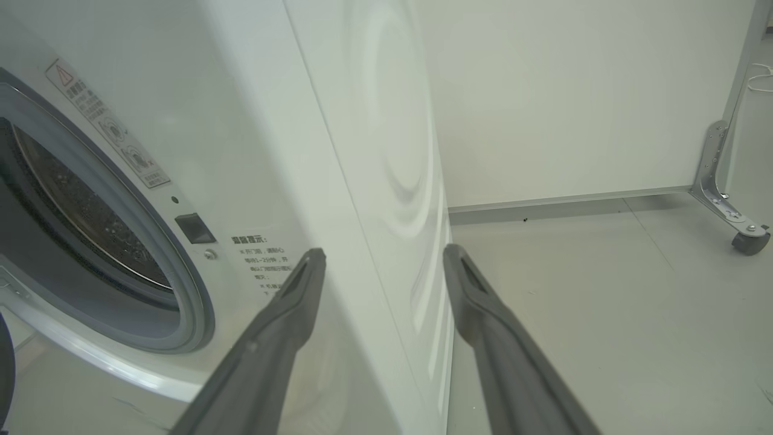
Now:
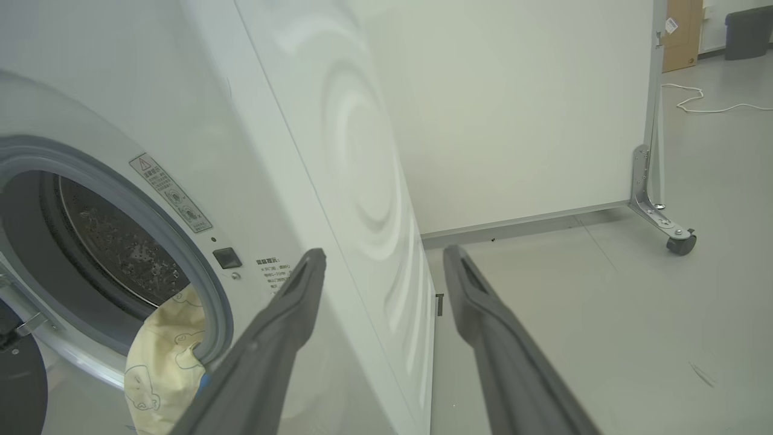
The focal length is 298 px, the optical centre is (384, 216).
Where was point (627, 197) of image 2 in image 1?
[689, 182]
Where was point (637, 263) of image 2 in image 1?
[696, 259]
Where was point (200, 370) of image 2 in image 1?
[178, 359]
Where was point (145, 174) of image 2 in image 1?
[68, 92]
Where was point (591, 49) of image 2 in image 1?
out of view
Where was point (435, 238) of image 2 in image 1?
[461, 214]
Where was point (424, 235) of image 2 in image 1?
[450, 209]
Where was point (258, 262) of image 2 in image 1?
[235, 240]
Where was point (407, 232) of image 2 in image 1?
[437, 208]
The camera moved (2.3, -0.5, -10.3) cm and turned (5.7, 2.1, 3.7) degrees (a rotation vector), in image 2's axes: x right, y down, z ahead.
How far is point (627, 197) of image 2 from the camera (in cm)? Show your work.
In image 1: (689, 182)
Lens distortion: too large to triangulate
Depth by eye: about 83.0 cm
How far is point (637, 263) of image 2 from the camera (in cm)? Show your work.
In image 1: (696, 259)
Lens distortion: too large to triangulate
Depth by eye: about 72.3 cm
